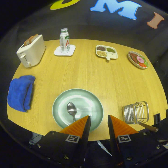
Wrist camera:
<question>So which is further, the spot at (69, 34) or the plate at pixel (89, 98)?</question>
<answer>spot at (69, 34)</answer>
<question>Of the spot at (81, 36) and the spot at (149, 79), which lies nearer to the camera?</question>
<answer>spot at (149, 79)</answer>
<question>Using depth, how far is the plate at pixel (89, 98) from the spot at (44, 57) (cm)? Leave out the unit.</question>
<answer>42.1</answer>
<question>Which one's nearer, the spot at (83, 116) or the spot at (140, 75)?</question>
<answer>spot at (83, 116)</answer>
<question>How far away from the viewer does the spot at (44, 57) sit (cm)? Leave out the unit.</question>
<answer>42.9</answer>
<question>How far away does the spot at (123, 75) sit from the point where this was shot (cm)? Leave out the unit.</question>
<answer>40.2</answer>
